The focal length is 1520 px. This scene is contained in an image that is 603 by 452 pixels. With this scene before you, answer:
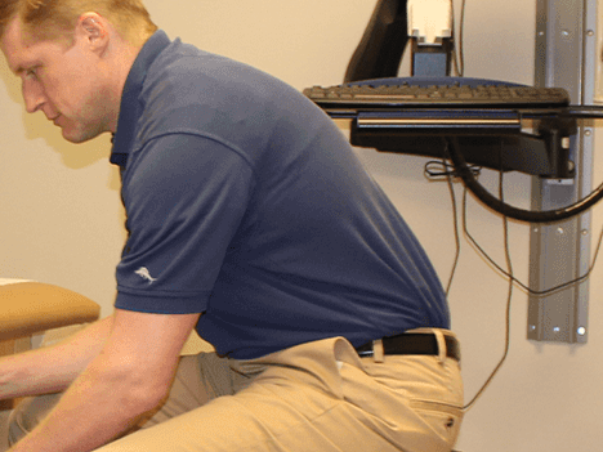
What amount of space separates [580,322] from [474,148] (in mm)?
389

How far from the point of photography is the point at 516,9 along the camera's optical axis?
296cm

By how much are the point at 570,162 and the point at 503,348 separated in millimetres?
382

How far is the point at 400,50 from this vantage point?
2857 mm

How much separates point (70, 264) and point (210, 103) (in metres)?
1.62

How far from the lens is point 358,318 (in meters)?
1.78

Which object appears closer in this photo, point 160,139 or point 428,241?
point 160,139

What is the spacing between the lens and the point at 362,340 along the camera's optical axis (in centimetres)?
178

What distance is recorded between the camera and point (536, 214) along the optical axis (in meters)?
2.91

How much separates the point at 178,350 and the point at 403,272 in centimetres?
31

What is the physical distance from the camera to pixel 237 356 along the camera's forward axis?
186cm

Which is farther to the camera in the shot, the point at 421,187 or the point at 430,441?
the point at 421,187

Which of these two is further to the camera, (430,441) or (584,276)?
(584,276)

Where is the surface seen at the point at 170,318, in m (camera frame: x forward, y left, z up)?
(1.63, 0.14, -0.10)

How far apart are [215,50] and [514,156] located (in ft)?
2.17

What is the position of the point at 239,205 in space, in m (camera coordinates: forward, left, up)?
(1.65, 0.07, 0.02)

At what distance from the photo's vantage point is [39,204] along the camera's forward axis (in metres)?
3.23

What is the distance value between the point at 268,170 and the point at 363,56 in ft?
3.72

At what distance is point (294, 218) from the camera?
1.73 meters

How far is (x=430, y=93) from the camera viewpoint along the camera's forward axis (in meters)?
2.58

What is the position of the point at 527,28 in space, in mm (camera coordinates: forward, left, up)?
(2965, -406, 365)
